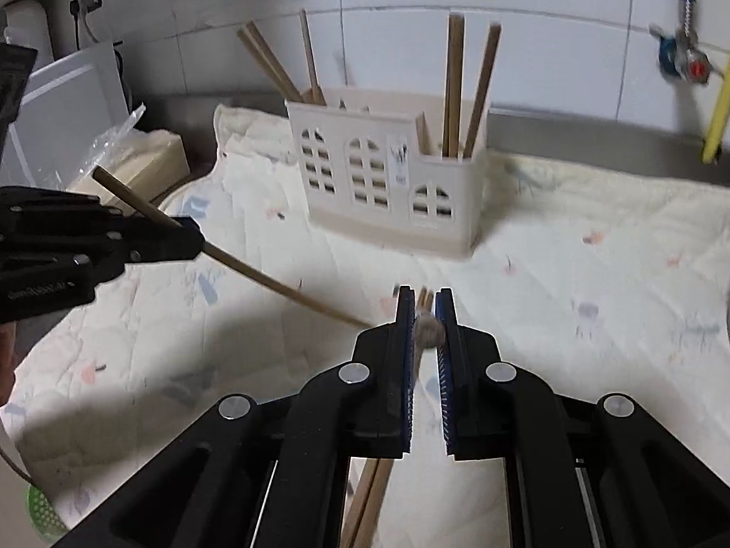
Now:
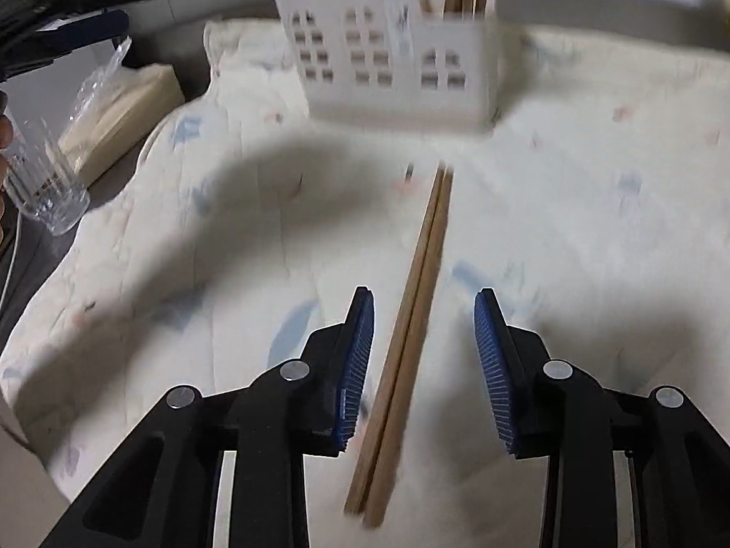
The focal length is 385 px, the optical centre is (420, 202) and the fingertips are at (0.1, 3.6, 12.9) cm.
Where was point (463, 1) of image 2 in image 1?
[454, 150]
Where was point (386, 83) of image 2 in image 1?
[382, 205]
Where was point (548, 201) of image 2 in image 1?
[515, 323]
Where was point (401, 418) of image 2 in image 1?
[377, 503]
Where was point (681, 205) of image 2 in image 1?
[634, 327]
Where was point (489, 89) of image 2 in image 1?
[472, 218]
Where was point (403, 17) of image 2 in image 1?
[402, 153]
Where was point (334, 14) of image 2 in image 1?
[340, 138]
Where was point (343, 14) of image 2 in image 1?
[349, 141]
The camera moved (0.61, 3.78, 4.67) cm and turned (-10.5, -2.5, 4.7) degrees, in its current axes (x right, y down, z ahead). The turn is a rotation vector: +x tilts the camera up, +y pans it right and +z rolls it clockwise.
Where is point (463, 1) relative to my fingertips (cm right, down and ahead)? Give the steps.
In image 1: (454, 150)
Lens distortion: too large to triangulate
Depth ≈ 24.4 cm
Right of the camera ≈ 3.1 cm
Down from the camera ≈ -14.2 cm
From the fingertips = (right, down, depth) - fingertips = (3.1, -14.2, 24.4) - (0.1, 3.6, 12.9) = (3.0, -17.8, 11.5) cm
Is that point where the fingertips would close? no
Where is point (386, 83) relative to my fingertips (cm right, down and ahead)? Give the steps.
In image 1: (382, 205)
Lens distortion: too large to triangulate
Depth ≈ 31.4 cm
Right of the camera ≈ -2.8 cm
Down from the camera ≈ -10.1 cm
From the fingertips = (right, down, depth) - fingertips = (-2.8, -10.1, 31.4) - (0.1, 3.6, 12.9) = (-2.9, -13.7, 18.5) cm
Is that point where the fingertips would close? no
